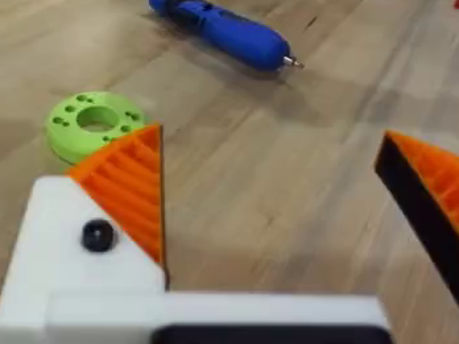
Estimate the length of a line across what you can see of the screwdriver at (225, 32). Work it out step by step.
True size ≈ 4.3 cm
Edges: (218, 47), (235, 14)
Size in the image = sqrt((235 - 218)^2 + (47 - 14)^2) = 37 px
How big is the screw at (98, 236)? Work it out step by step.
True size ≈ 1.0 cm
Edges: (98, 219), (98, 252)
Size in the image = 252 - 219 = 33 px
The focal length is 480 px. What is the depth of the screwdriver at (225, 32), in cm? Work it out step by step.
Distance = focal length * true size / size in the image = 480 * 4.3 / 37 = 55.8 cm
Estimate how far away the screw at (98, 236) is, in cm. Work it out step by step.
Distance = focal length * true size / size in the image = 480 * 1.0 / 33 = 14.5 cm
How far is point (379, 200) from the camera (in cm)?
40.6
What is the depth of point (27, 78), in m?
0.506
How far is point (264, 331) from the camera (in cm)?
10.7
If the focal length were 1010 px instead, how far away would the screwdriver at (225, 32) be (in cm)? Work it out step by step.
Distance = focal length * true size / size in the image = 1010 * 4.3 / 37 = 117.4 cm
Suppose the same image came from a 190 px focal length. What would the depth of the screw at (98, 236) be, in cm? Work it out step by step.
Distance = focal length * true size / size in the image = 190 * 1.0 / 33 = 5.8 cm
